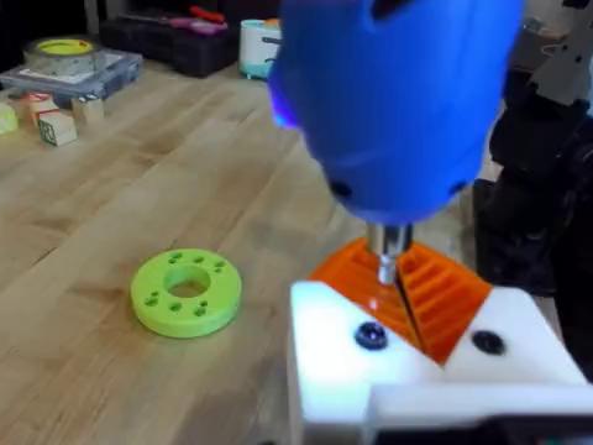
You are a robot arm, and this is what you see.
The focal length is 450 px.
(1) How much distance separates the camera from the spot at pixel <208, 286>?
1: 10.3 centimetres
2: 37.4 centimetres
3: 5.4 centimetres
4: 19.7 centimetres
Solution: 2
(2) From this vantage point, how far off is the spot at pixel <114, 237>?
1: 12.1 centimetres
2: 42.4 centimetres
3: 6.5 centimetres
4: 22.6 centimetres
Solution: 2
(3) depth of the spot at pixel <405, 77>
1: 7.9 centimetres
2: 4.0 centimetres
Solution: 1
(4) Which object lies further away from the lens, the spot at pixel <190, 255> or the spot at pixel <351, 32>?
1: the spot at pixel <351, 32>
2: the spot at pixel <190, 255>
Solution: 2
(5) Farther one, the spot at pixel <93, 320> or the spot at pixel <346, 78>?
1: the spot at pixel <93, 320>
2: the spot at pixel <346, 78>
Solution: 1
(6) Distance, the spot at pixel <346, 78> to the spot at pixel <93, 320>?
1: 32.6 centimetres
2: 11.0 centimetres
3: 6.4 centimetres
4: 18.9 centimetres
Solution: 1
